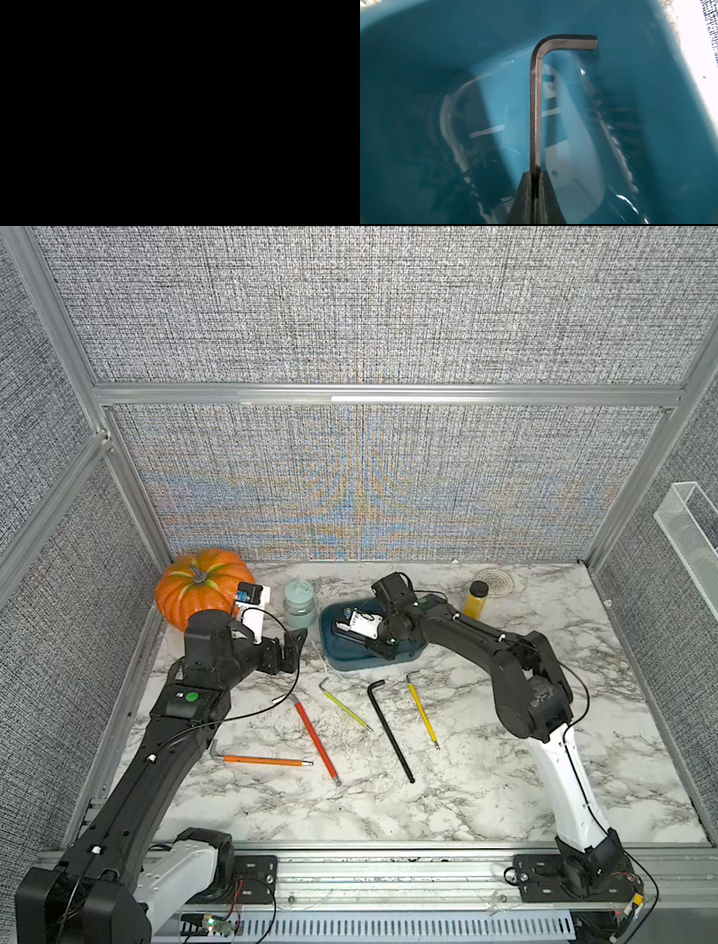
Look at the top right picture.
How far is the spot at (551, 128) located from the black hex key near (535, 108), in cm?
Straight line: 5.1cm.
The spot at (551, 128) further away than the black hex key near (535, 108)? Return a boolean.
true
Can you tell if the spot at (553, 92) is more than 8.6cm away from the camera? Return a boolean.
true
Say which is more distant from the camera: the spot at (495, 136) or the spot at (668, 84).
It would be the spot at (495, 136).
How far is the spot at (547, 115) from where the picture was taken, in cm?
12.2cm.
